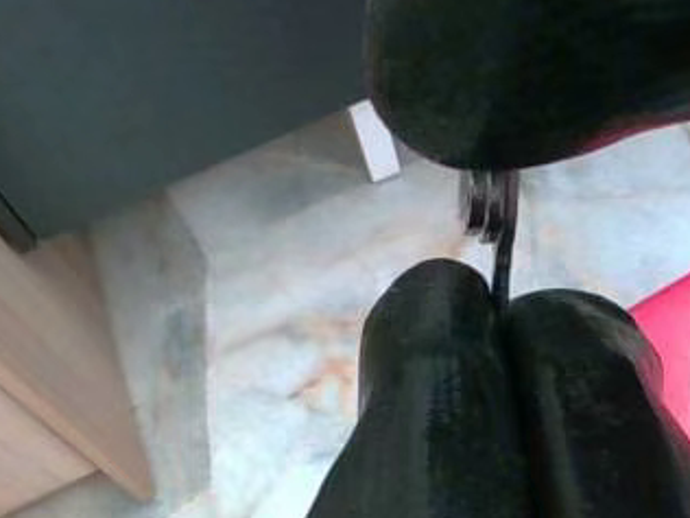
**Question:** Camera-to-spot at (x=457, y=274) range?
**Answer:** 9.7 cm

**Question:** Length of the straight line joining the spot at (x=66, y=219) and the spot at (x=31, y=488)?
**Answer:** 24.2 cm

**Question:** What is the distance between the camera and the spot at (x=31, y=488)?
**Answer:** 81.6 cm

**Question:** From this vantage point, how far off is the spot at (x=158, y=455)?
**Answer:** 92.8 cm

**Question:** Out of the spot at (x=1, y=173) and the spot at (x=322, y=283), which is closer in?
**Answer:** The spot at (x=1, y=173)

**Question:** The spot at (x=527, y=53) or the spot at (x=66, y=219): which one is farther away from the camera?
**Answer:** The spot at (x=66, y=219)

